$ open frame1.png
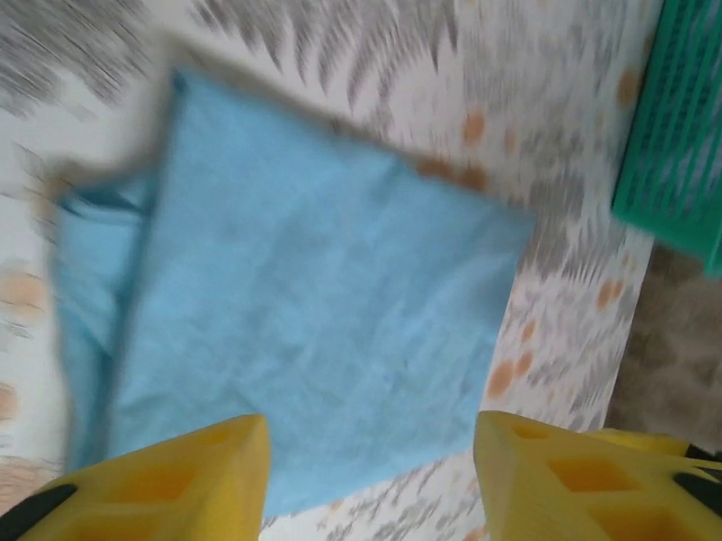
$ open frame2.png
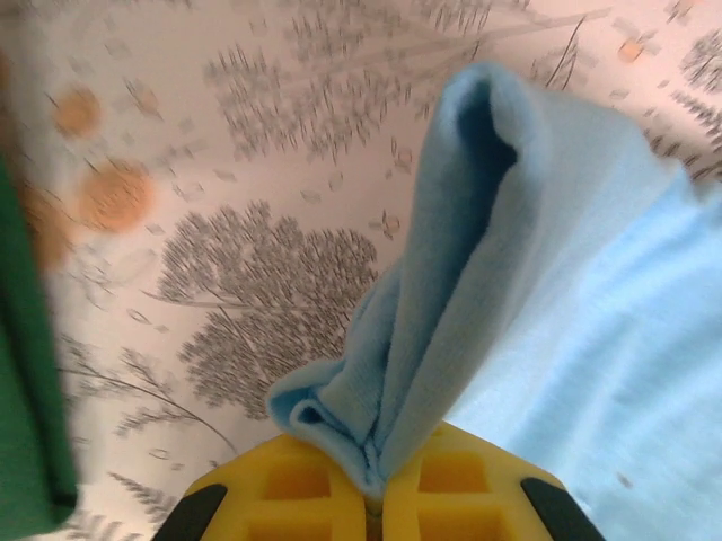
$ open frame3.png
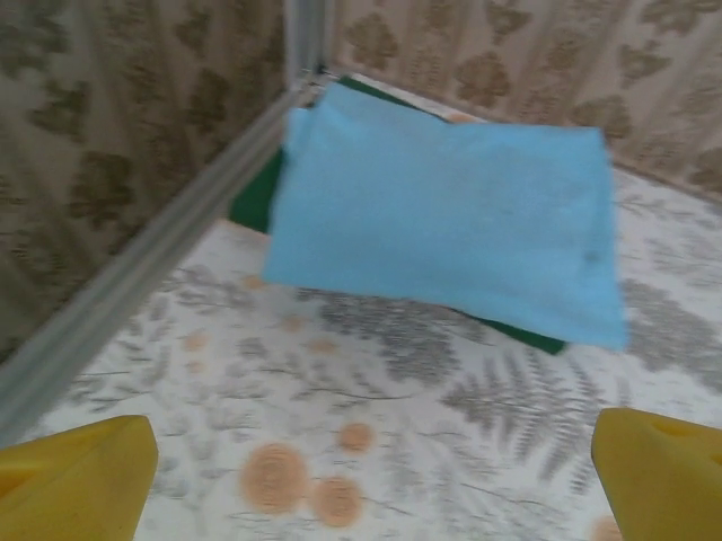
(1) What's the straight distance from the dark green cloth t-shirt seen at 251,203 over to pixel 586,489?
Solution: around 30.6 cm
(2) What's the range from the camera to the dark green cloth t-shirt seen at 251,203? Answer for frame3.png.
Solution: around 33.7 cm
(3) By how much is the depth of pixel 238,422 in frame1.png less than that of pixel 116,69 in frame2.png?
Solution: 9.7 cm
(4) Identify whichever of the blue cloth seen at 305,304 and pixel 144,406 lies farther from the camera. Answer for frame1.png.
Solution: the blue cloth seen at 305,304
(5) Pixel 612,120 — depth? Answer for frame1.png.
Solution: around 41.8 cm
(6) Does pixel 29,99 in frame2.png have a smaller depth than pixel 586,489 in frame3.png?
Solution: yes
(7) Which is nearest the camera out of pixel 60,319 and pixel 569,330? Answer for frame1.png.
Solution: pixel 60,319
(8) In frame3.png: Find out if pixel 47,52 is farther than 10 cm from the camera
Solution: yes
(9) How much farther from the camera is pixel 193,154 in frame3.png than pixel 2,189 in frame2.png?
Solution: 27.9 cm
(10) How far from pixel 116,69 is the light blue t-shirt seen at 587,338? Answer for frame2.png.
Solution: around 22.2 cm
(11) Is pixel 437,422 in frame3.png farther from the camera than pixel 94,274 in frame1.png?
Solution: yes
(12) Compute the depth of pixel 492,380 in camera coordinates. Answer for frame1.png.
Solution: around 40.3 cm
